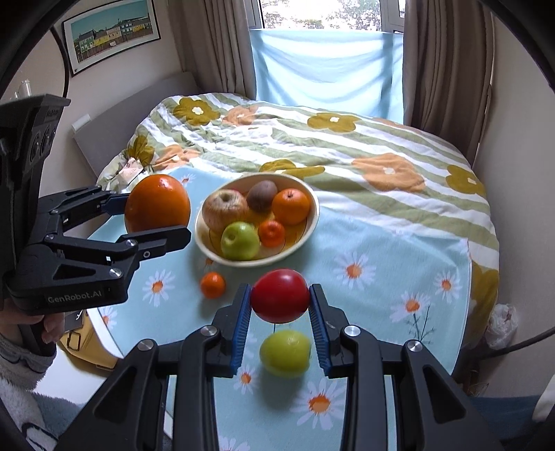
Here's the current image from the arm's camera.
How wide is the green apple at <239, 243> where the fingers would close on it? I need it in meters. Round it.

0.05 meters

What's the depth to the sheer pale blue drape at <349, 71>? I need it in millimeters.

1040 millimeters

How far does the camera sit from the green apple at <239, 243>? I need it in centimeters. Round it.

27 centimeters

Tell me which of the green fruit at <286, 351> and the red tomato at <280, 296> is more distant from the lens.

the green fruit

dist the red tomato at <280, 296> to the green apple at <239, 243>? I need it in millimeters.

171 millimeters

